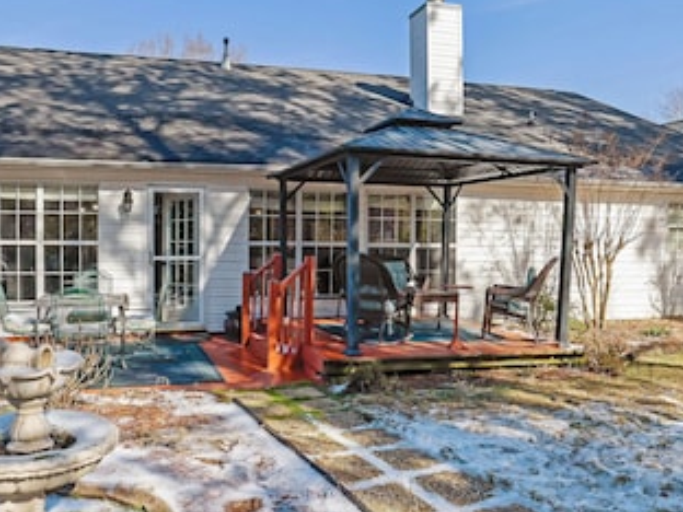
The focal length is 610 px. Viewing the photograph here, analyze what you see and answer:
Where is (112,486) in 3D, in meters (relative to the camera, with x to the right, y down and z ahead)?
(-1.39, 1.39, 3.51)

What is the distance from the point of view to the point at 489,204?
412 inches

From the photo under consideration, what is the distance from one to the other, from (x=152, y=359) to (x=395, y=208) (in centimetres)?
467

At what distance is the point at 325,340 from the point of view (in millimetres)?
7197

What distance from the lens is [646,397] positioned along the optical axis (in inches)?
243

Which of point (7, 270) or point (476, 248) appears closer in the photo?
point (7, 270)

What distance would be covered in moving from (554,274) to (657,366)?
3.71 meters

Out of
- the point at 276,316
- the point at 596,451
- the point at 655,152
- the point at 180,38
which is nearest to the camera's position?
the point at 596,451

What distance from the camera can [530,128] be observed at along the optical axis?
41.0ft

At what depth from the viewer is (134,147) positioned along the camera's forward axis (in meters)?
8.49

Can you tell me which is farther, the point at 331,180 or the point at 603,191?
the point at 603,191

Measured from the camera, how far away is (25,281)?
8.05 m

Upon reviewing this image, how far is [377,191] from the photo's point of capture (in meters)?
9.72

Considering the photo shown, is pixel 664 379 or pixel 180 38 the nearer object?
pixel 664 379

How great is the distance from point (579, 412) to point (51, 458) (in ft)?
15.0

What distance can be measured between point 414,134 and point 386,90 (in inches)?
267

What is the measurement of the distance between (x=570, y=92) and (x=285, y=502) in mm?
15334

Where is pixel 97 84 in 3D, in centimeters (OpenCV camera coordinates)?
(-456, -319, 1085)

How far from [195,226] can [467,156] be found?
14.0ft

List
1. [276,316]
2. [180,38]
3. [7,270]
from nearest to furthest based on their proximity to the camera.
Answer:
1. [276,316]
2. [7,270]
3. [180,38]

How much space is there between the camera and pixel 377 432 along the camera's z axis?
15.9ft

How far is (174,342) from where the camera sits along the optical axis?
8.27 meters

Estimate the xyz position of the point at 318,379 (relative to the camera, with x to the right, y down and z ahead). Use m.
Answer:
(-0.27, 1.29, 6.36)
